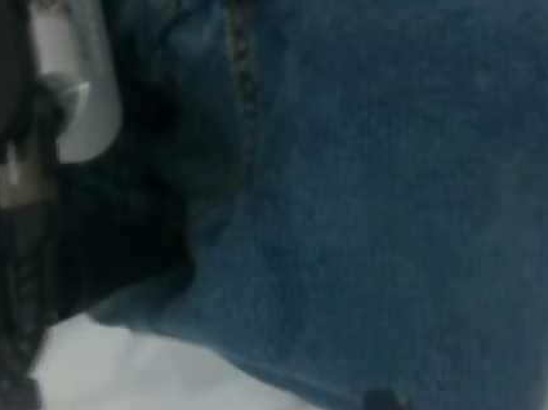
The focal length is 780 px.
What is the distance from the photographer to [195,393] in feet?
0.905

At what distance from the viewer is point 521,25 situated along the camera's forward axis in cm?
20.6

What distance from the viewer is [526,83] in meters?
0.205

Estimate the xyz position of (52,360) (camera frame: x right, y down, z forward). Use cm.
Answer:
(-8.6, 6.1, 31.1)

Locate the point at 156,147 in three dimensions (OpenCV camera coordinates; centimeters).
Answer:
(-3.7, -1.8, 25.1)

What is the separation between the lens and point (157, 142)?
9.92 inches

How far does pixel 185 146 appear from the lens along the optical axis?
0.817ft

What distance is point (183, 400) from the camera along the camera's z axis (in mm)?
278

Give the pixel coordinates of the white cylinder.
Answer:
(68, 32)

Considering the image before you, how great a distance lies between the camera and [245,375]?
0.267 meters

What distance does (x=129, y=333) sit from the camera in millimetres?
294
